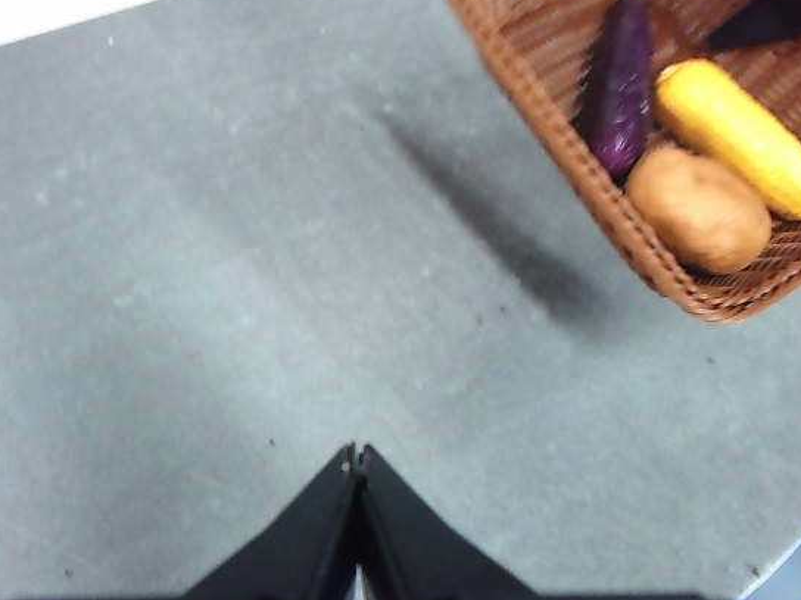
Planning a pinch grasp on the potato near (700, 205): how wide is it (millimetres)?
Looks like 55 millimetres.
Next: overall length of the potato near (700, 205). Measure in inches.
It comes to about 3.2 inches.
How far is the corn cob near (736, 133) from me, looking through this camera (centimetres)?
Its depth is about 37.5 centimetres.
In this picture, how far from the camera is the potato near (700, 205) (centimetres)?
Around 36.5 centimetres.
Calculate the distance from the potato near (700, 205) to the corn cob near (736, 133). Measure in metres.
Somewhere around 0.051 metres.
